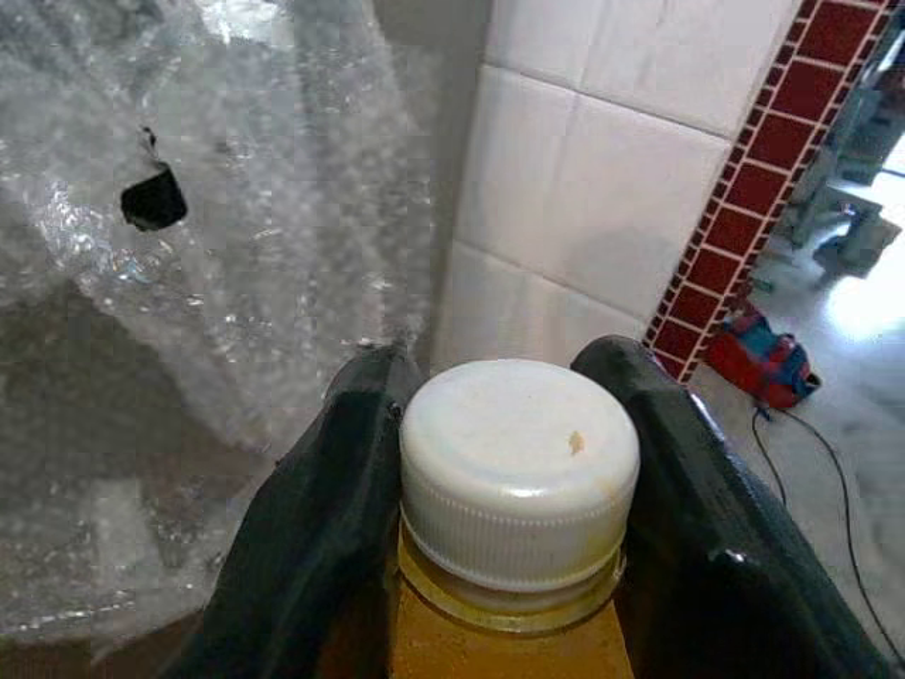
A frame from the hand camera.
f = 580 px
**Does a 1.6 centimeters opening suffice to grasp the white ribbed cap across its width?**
No.

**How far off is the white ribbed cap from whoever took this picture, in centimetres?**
6.4 centimeters or so.

